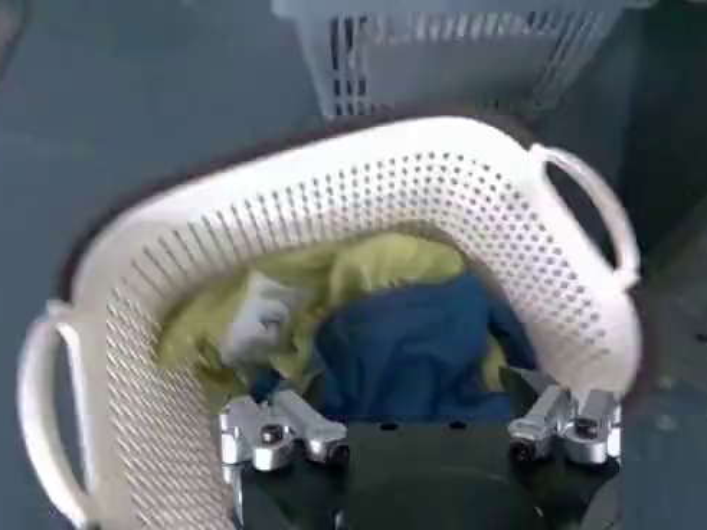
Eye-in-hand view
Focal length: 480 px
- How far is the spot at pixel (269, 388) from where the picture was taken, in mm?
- 463 millimeters
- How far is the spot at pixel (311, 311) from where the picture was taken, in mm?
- 478 millimeters
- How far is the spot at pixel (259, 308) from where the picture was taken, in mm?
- 437 millimeters
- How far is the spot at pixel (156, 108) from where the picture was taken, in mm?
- 699 millimeters
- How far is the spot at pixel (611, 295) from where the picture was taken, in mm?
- 334 millimeters
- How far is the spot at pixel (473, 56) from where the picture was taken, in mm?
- 563 millimeters
